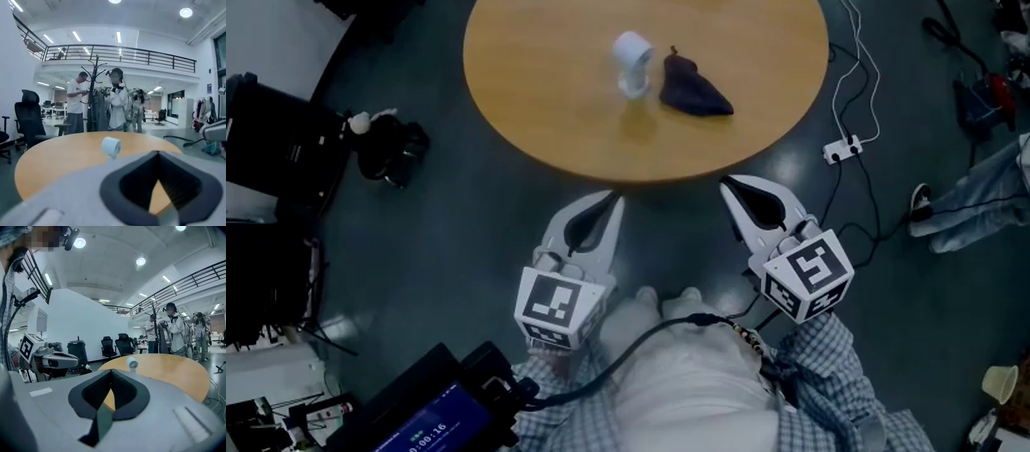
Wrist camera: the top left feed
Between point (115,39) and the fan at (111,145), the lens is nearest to the fan at (111,145).
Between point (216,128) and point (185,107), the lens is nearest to point (216,128).
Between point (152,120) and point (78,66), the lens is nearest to point (78,66).
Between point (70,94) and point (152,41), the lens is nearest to point (70,94).
